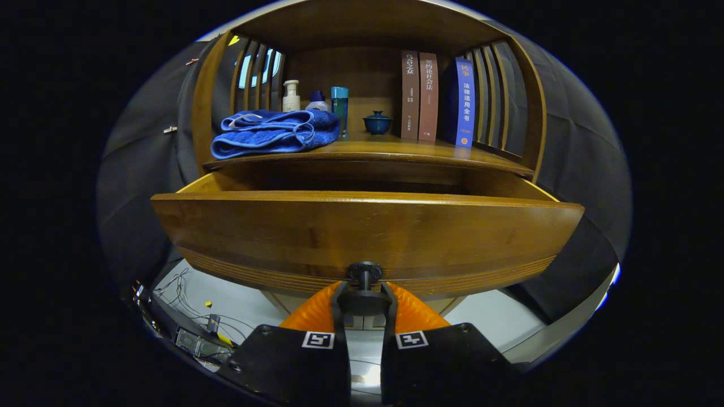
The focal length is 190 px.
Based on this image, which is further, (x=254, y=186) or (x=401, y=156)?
(x=254, y=186)

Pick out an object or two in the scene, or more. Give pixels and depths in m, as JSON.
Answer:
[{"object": "countertop", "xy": [389, 151], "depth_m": 0.214}, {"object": "little dark lidded cup", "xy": [378, 122], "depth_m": 0.379}, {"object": "folded blue towel", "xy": [276, 133], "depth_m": 0.194}, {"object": "drawer", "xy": [366, 232], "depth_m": 0.127}]

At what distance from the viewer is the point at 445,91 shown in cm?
33.5

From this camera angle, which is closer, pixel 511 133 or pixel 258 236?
pixel 258 236

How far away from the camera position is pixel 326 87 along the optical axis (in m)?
0.416

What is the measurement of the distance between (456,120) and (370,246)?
37.3 cm

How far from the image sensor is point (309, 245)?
0.438 ft

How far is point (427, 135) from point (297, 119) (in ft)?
0.890

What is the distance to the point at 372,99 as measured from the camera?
0.438 meters

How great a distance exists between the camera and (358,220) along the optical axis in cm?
12.2

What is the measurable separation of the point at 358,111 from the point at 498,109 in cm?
37.4

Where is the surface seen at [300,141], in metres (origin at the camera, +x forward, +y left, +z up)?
(0.189, 0.075, 0.091)

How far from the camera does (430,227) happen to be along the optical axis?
4.89 inches

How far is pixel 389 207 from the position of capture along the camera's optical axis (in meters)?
0.116

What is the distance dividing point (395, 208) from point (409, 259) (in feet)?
0.172

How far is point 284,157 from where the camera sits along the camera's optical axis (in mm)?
198

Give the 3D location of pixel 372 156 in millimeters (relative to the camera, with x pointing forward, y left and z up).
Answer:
(201, -7, 70)

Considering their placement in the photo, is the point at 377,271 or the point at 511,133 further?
the point at 511,133
